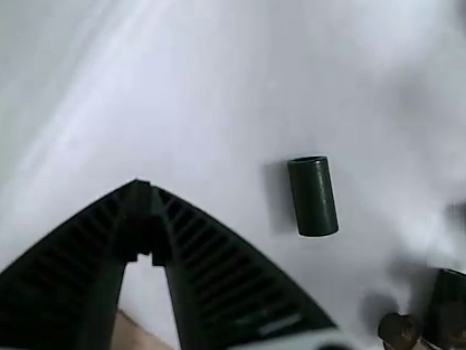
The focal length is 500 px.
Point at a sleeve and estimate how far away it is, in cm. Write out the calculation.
Pixel: (311, 196)
Opposite edges: (305, 156), (319, 236)
Size in pixels = sqrt((319 - 305)**2 + (236 - 156)**2) = 81 px
True size ~ 3.6 cm
Distance = focal length * true size / size in pixels = 500 * 3.6 / 81 = 22.2 cm
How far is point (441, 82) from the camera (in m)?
0.245
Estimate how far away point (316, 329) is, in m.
0.082
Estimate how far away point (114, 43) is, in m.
0.232
